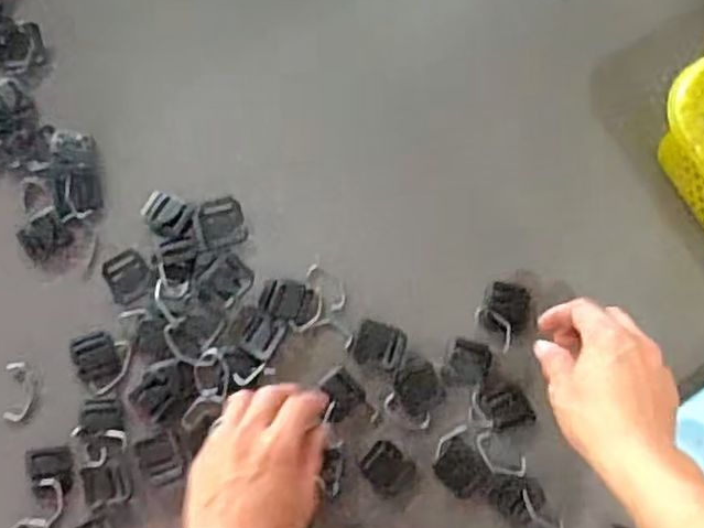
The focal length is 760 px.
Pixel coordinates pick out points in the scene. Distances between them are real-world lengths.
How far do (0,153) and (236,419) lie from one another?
0.919 feet

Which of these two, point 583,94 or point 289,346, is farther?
point 583,94

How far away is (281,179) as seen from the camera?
566mm

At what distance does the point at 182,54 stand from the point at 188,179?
3.83 inches

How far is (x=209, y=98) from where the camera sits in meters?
0.575

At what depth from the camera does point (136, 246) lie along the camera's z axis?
538 millimetres

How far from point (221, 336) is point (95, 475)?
5.11 inches

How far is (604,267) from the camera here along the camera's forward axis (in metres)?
0.577

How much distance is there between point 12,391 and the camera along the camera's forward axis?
51.3cm

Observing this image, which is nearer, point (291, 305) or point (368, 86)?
point (291, 305)

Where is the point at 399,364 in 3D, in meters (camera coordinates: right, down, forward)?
(0.033, 0.072, 0.534)

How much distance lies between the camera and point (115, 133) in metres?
0.560

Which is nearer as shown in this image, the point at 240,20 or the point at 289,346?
the point at 289,346

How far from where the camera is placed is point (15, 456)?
1.648 ft

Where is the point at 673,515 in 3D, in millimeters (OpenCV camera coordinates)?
(153, 120, 359)

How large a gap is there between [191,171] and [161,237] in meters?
0.055

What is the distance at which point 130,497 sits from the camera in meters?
0.502

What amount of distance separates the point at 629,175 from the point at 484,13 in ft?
0.543

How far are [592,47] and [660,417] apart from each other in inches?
11.75

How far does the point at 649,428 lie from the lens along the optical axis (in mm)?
401

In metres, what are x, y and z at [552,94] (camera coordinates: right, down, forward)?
(0.148, -0.124, 0.589)
